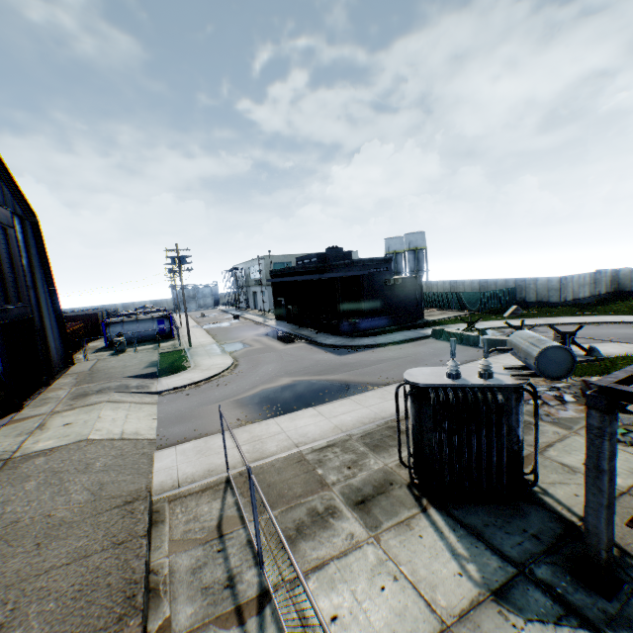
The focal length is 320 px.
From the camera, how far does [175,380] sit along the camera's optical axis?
2019 centimetres

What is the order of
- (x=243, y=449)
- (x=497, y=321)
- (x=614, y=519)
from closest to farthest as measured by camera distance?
(x=614, y=519) → (x=243, y=449) → (x=497, y=321)

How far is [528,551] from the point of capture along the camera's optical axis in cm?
632

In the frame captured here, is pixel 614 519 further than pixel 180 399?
No

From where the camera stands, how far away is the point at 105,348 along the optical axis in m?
34.3

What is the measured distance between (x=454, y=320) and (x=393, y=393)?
21053 millimetres

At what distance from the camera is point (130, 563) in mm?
6262

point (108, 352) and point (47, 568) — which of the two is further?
point (108, 352)

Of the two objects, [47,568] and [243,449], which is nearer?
[47,568]

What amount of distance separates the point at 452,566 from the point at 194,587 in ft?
16.6

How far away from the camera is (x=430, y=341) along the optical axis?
83.1 feet

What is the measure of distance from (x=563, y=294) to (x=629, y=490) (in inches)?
1361

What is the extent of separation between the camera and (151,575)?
653 cm

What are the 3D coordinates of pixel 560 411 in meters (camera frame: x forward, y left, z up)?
(11.80, -9.09, -3.56)

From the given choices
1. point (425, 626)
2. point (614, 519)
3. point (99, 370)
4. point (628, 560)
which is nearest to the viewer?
point (425, 626)

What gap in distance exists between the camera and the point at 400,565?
20.5ft

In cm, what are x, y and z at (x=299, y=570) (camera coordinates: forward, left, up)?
(396, 22, -317)

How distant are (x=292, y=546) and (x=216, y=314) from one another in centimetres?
6242

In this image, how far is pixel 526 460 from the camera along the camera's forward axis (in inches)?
360

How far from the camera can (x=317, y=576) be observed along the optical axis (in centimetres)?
619

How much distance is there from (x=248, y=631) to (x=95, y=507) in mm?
5202

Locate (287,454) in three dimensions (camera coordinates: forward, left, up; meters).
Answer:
(10.55, 0.97, -4.60)

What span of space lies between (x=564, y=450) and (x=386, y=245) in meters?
62.3
